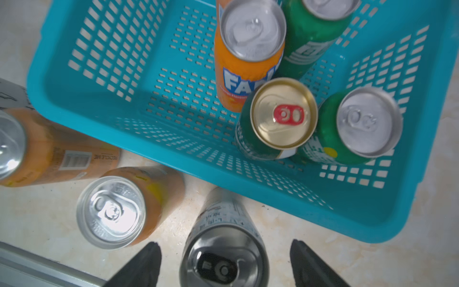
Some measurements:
Q: Quick check: is the outer green can at x=357, y=132 within 7 centimetres of the fingertips on the gripper, as the crow flies? Return JSON.
A: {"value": false}
Q: Which way along the left-right axis of the frame is the hand from the turquoise basket at x=122, y=79? Return JSON.
A: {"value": "right"}
Q: Destination is the turquoise basket at x=122, y=79. Moving the outer green can at x=357, y=132 there: closer to the camera or farther from the camera? Return JSON.
A: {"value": "farther"}
Q: Answer down or up: on screen, which way is the outer green can at x=357, y=132 from the turquoise basket at x=122, y=79? Return JSON.
A: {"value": "down"}
